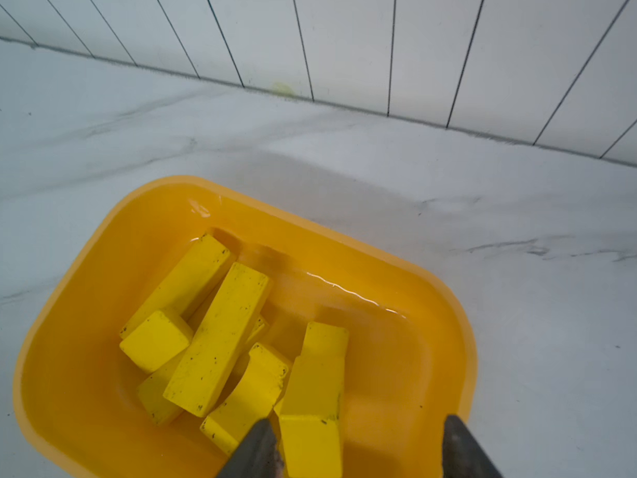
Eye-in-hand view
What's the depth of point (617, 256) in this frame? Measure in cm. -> Roughly 24.7 cm.
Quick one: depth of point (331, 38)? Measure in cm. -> Estimated at 28.4 cm.
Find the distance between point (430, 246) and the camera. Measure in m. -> Its depth is about 0.272 m.
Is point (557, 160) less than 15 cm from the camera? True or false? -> false
